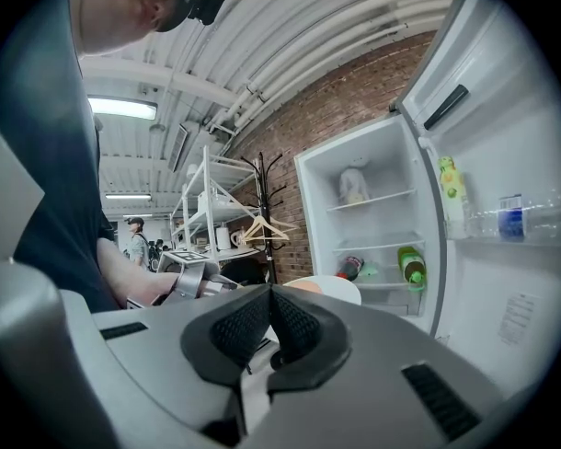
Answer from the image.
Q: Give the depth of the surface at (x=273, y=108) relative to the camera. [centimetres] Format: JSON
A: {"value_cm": 135.3}
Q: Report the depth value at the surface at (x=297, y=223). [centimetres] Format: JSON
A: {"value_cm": 130.9}
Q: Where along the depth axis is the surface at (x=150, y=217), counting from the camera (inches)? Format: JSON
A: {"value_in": 135.1}
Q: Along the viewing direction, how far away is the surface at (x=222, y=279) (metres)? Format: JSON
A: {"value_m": 0.188}
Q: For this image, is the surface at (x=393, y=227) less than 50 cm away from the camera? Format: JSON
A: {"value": false}
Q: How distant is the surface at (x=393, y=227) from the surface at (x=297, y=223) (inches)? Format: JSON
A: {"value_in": 31.3}
